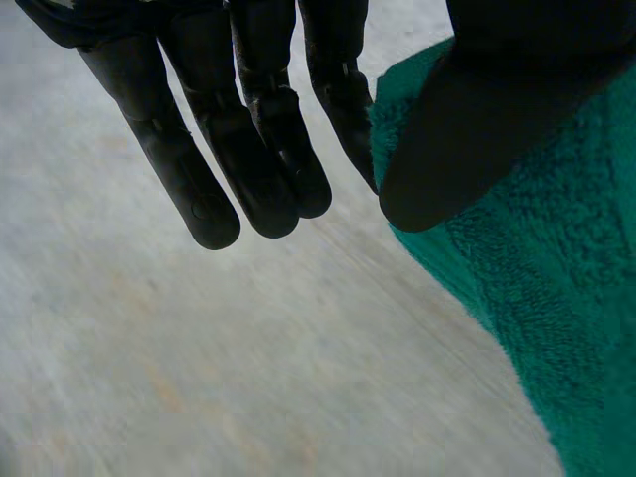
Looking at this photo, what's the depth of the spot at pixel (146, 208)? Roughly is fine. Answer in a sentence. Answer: In camera coordinates, the spot at pixel (146, 208) has a depth of 69 cm.
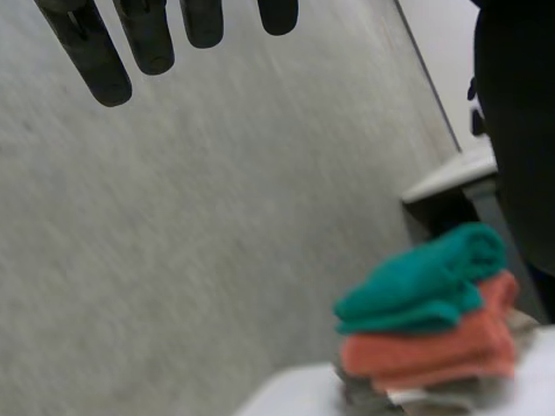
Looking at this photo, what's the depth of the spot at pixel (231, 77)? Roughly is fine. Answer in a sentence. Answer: In camera coordinates, the spot at pixel (231, 77) has a depth of 117 cm.
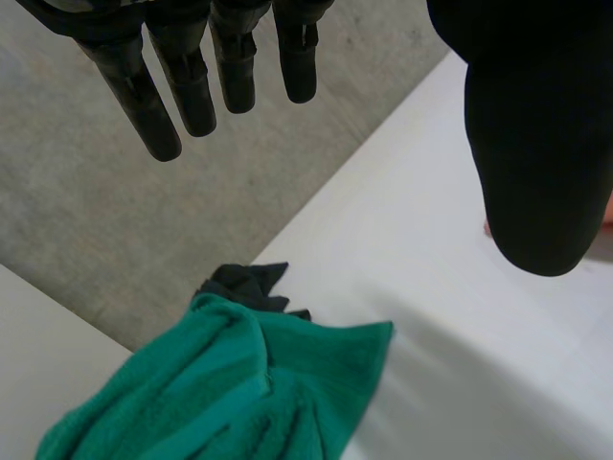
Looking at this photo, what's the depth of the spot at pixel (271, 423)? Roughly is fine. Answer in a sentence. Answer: In camera coordinates, the spot at pixel (271, 423) has a depth of 23 cm.
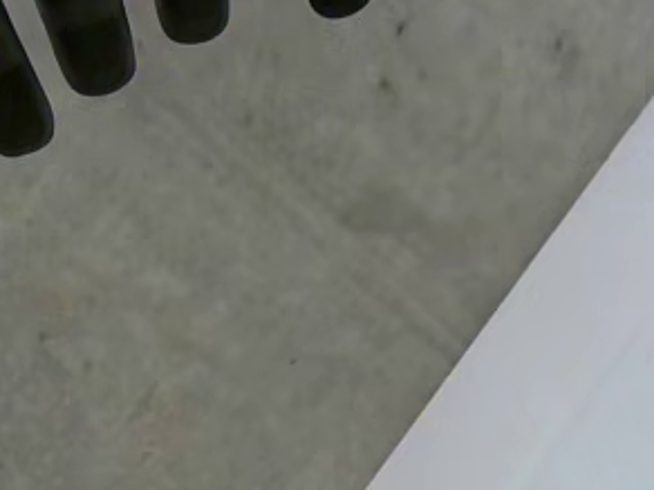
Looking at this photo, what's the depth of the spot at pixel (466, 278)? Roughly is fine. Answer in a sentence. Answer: In camera coordinates, the spot at pixel (466, 278) has a depth of 59 cm.
